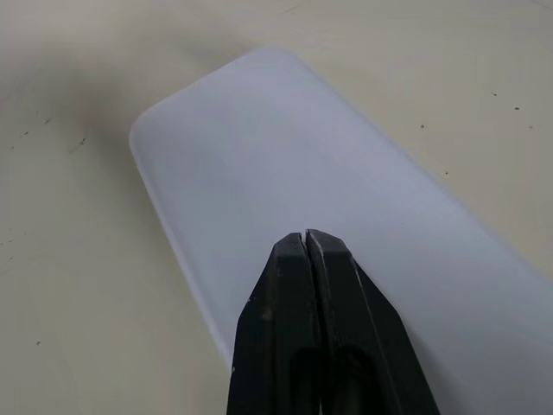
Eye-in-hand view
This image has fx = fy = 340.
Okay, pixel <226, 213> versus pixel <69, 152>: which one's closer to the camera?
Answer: pixel <226, 213>
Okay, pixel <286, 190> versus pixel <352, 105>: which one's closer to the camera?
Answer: pixel <286, 190>
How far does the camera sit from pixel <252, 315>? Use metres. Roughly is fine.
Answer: about 0.06 meters
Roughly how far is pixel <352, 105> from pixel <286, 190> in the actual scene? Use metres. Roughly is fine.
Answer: about 0.06 meters
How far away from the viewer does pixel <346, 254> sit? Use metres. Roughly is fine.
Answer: about 0.08 meters
